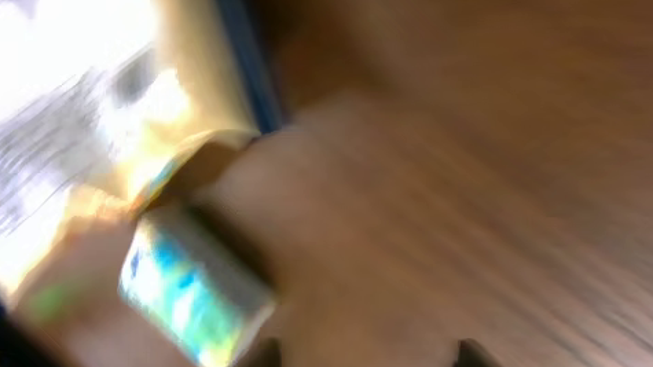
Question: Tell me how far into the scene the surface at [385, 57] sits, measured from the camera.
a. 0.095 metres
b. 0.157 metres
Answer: b.

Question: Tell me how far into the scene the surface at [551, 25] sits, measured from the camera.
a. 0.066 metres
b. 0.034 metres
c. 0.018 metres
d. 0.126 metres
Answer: d.

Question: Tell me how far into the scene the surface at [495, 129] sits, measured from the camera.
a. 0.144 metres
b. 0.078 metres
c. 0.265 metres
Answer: a.

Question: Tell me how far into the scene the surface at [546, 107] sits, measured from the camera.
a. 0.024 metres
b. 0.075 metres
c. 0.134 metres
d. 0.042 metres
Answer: c.

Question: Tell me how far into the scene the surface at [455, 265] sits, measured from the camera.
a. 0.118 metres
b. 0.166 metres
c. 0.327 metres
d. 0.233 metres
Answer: b.

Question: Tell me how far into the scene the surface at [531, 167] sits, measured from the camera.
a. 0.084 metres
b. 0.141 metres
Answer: b.

